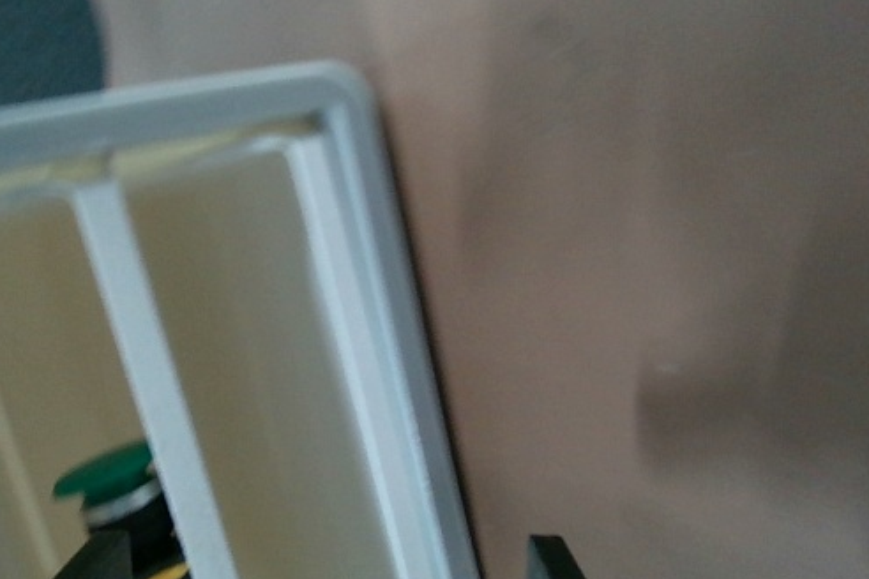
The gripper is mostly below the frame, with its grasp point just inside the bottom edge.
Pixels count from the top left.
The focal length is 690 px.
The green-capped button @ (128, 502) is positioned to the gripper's left.
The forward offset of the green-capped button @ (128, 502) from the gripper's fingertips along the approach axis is 6 centimetres.
